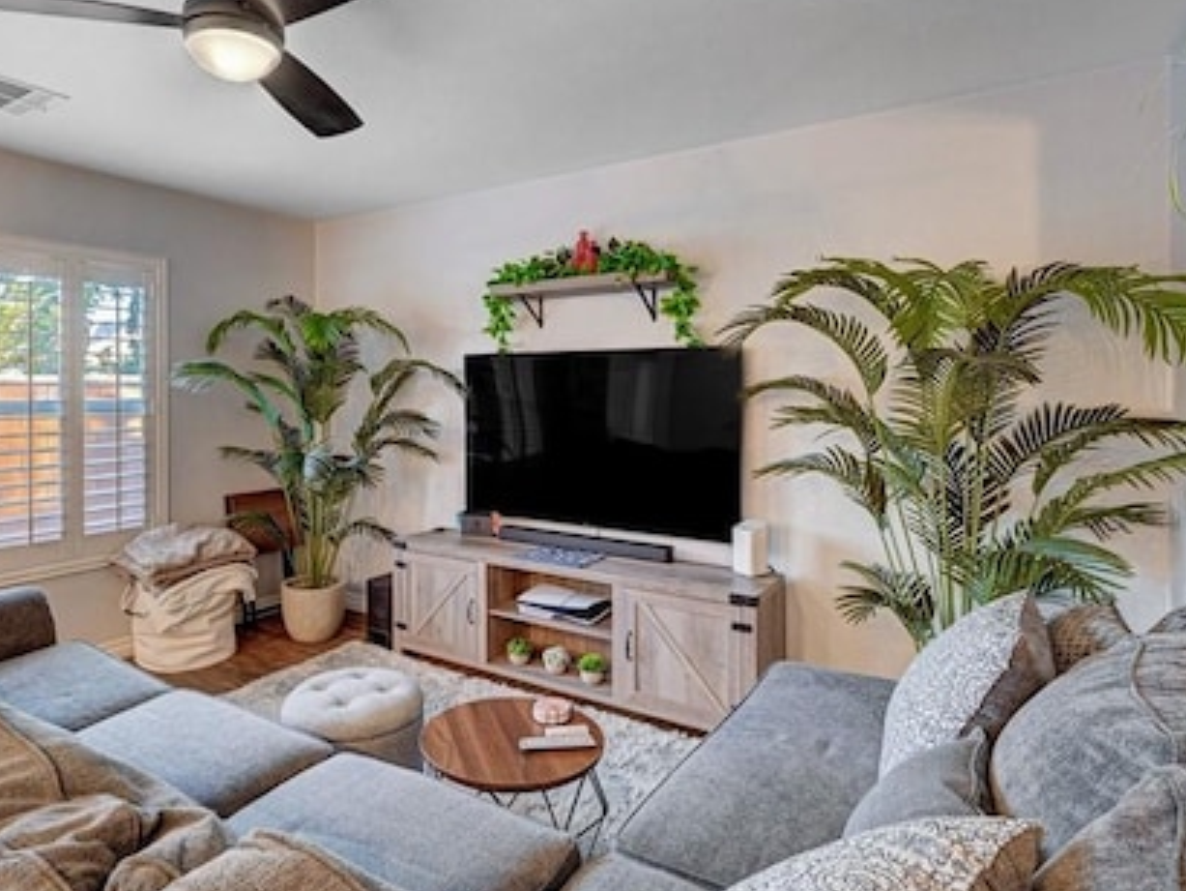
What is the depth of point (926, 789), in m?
1.221
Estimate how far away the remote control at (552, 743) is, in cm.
200.4
